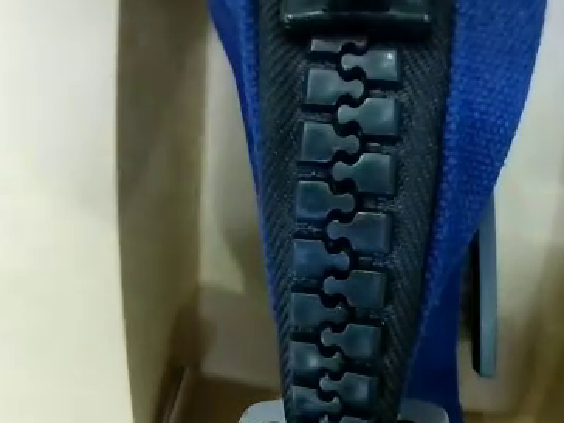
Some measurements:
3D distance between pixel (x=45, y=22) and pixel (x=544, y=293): 231 millimetres
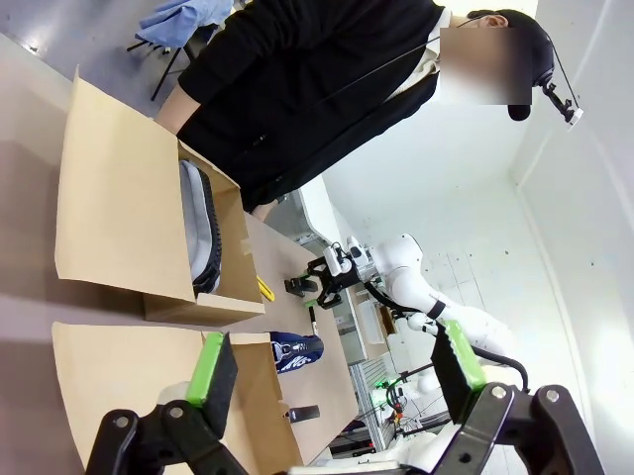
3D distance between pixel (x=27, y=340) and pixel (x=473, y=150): 3628 millimetres
